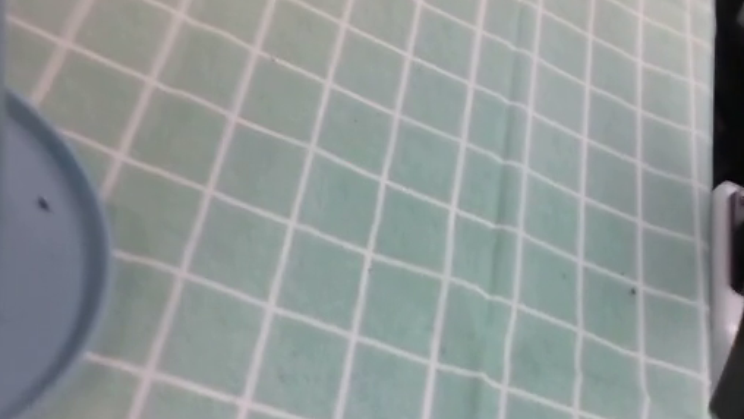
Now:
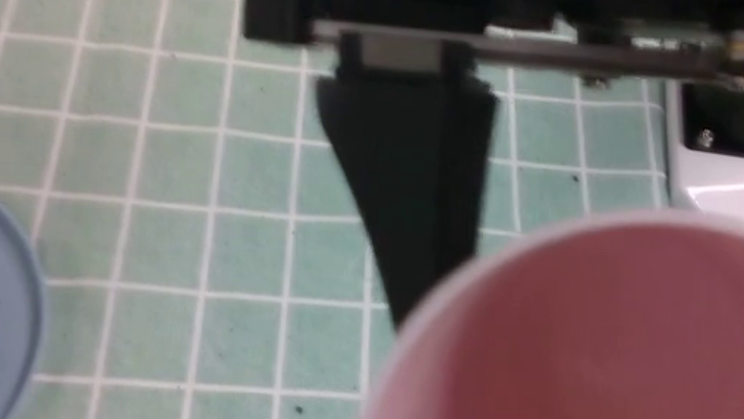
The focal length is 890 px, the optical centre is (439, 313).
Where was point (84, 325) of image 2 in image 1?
[142, 309]
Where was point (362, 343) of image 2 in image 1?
[423, 401]
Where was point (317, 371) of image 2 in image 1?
out of view
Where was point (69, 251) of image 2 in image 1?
[138, 224]
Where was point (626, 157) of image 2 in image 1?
[679, 283]
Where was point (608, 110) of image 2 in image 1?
[666, 235]
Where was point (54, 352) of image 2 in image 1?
[106, 329]
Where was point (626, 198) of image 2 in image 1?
[677, 322]
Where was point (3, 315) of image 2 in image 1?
[55, 274]
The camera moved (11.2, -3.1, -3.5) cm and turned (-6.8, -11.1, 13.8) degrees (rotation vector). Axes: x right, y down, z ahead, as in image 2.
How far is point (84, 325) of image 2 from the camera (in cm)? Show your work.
Match in image 1: (142, 309)
Lens distortion: small
Corrected for the turn = (142, 309) rotated by (6.8, 11.1, -13.8) degrees = (317, 254)
Parallax in x = 317 − 84 = 233 px
Pixels from centre = 317 − 439 = -122 px
Depth = (focal length × move right − pixels from centre × move ahead) ÷ parallax = (890 × 11.2 − (-122) × (-3.5)) ÷ 233 = (9968 − 427) ÷ 233 = 9541 ÷ 233 = 40.9 cm
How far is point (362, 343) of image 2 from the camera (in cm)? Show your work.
Match in image 1: (423, 401)
Lens distortion: small
Corrected for the turn = (423, 401) rotated by (6.8, 11.1, -13.8) degrees = (604, 277)
Parallax in x = 604 − 362 = 242 px
Pixels from centre = 604 − 439 = 165 px
Depth = (focal length × move right − pixels from centre × move ahead) ÷ parallax = (890 × 11.2 − 165 × (-3.5)) ÷ 242 = (9968 − (-577.5)) ÷ 242 = 10545.5 ÷ 242 = 43.6 cm
